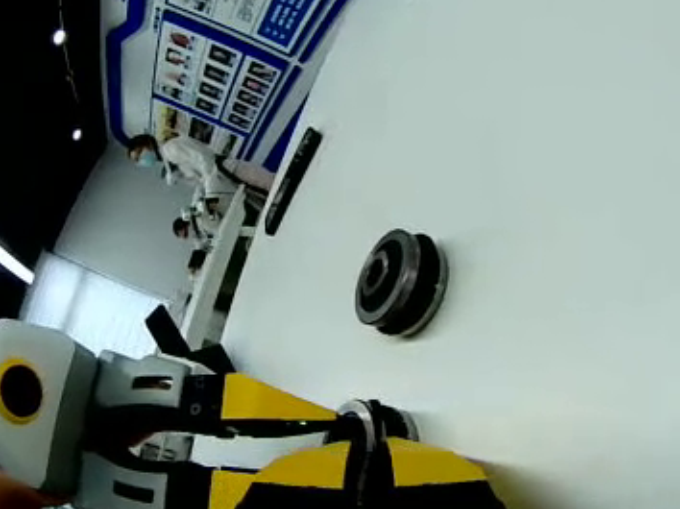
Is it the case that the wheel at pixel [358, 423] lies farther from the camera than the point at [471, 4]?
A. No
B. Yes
A. No
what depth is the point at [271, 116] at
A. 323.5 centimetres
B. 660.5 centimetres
A. 323.5 centimetres
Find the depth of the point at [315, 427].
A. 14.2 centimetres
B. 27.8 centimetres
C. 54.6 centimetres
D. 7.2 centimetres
A. 14.2 centimetres
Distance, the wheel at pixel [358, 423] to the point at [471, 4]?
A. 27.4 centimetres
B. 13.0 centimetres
A. 27.4 centimetres
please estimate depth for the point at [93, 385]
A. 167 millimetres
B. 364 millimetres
A. 167 millimetres
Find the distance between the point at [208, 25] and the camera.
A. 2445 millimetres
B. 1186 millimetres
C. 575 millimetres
A. 2445 millimetres
